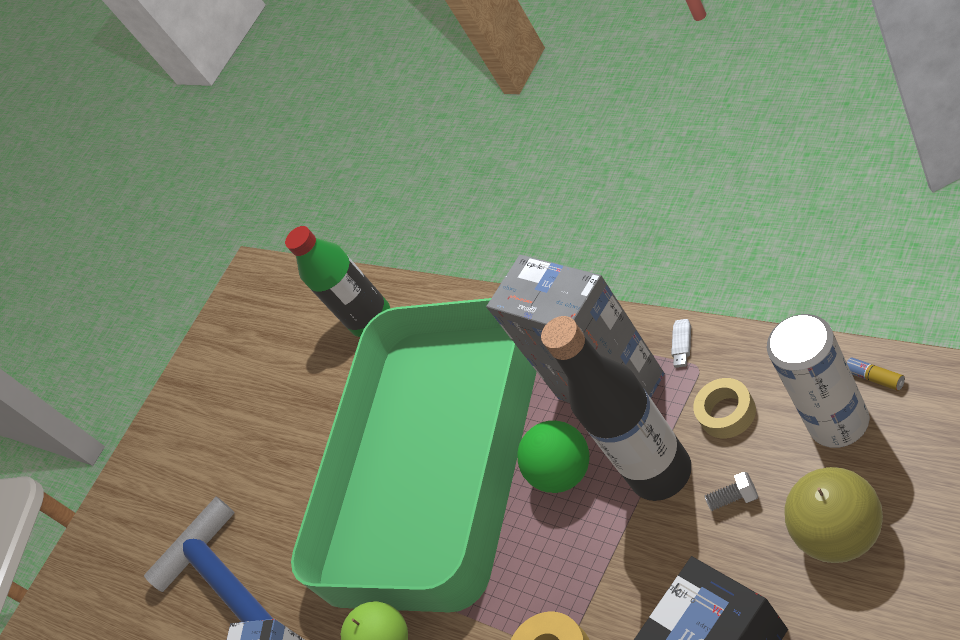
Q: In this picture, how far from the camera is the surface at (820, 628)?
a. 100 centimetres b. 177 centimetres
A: a.
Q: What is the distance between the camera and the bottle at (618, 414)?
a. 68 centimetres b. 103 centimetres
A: b.
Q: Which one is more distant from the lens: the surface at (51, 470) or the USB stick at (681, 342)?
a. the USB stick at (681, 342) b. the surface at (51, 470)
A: b.
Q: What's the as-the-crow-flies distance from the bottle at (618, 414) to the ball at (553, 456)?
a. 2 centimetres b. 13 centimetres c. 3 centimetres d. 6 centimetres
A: b.
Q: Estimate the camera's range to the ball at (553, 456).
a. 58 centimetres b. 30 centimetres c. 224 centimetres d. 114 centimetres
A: d.
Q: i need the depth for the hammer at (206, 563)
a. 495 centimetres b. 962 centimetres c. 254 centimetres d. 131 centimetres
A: d.
